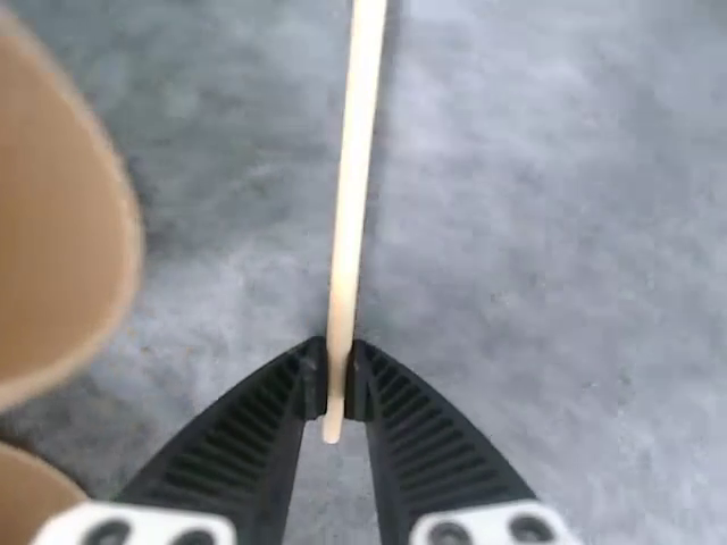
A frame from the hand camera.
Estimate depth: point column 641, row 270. 123 millimetres
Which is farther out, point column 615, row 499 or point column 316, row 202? Point column 615, row 499
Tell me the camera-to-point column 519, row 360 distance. 129 millimetres
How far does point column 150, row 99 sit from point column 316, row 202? 37 millimetres
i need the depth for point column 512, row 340 126 millimetres
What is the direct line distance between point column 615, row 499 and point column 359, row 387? 92 millimetres
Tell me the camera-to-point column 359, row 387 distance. 113 millimetres
